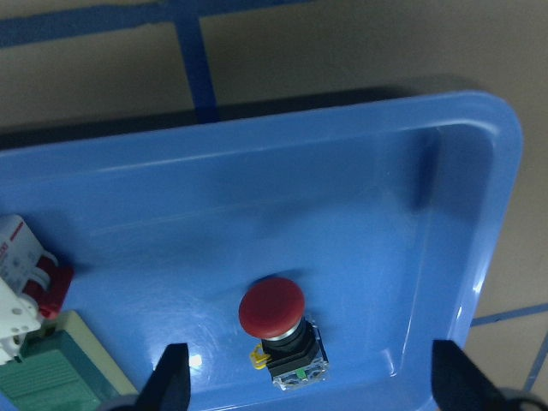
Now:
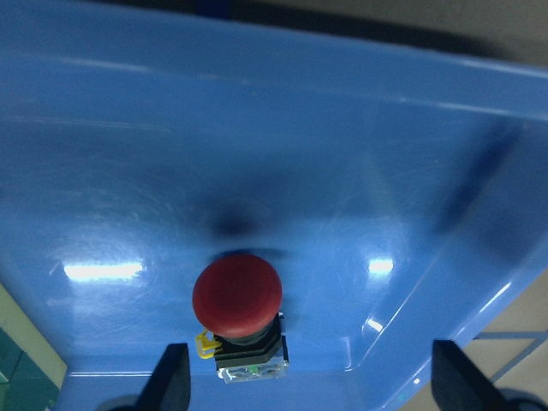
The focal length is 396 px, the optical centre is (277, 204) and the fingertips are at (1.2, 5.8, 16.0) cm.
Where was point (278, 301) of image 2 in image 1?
[302, 304]
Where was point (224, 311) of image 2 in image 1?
[262, 319]
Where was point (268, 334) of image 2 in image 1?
[303, 338]
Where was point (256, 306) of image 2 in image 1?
[285, 311]
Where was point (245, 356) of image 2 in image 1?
[290, 360]
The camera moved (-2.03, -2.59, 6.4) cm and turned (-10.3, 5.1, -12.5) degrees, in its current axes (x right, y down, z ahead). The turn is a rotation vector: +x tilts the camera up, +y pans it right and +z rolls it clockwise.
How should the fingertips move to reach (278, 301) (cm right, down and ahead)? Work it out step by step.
In image 1: (302, 304)
Lens distortion: small
Corrected for the turn = (302, 304) rotated by (10.3, -5.1, 12.5) degrees = (253, 230)
Disparity in y = 230 − 301 = -71 px
Pixels from centre = 230 − 204 = 26 px
Depth = (focal length × move down − pixels from centre × move ahead) ÷ disparity = (396 × (-2.59) − 26 × 6.4) ÷ (-71) = (-1025.64 − 166.4) ÷ (-71) = -1192.04 ÷ (-71) = 16.8 cm
Right of the camera = (x − centre x) × depth ÷ focal length = (278 − 277) × 16.8 ÷ 396 = 0.0 cm
Down from the camera = (y − centre y) × depth ÷ focal length = (301 − 204) × 16.8 ÷ 396 = 4.1 cm
Offset = (right, down, depth) − fingertips = (0.0, 4.1, 16.8) − (1.2, 5.8, 16.0) = (-1.2, -1.7, 0.8) cm
Between the fingers? maybe
